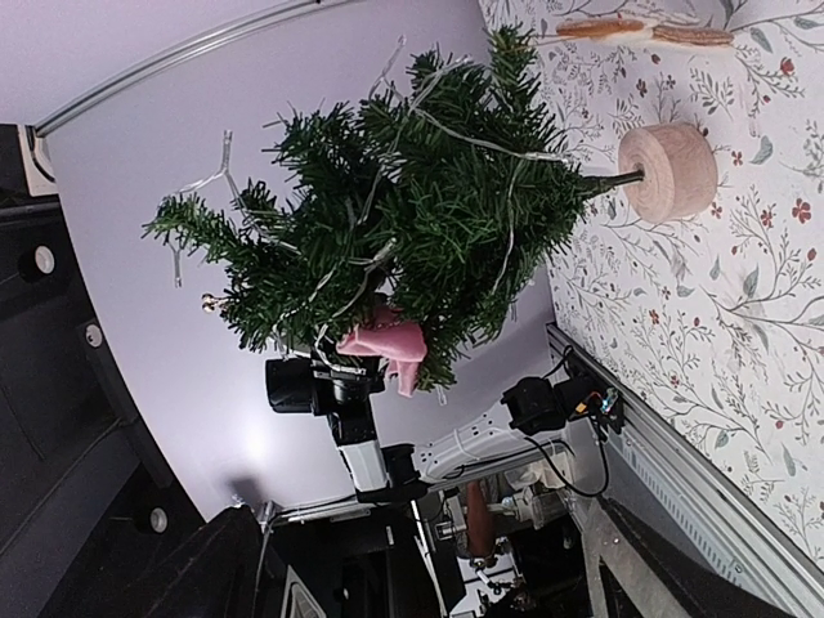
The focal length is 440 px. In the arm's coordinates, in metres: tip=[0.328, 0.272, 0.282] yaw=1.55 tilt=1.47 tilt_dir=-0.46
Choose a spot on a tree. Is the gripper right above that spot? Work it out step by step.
Tree: pixel (428, 205)
Spot straight below the gripper: right of the image
Error right in the image ≈ -0.099 m
Error up in the image ≈ -0.119 m
Image right, in the arm's axes = (cos(yaw), sin(yaw)) = (cos(1.55), sin(1.55)) = (0.021, 1.000)
Image up, in the arm's axes = (-sin(yaw), cos(yaw)) = (-1.000, 0.021)
Move = error right × image right + error up × image up = -0.099 × (0.021, 1.000) + (-0.119) × (-1.000, 0.021) = (0.117, -0.101) m
Goal = tip + move = (0.328, 0.272) + (0.117, -0.101) = (0.445, 0.171) m
Distance to move = √(0.117² + (-0.101)²) = 0.155 m
Lined up (within 0.02 m)? 0.155 ≥ 0.02, so no
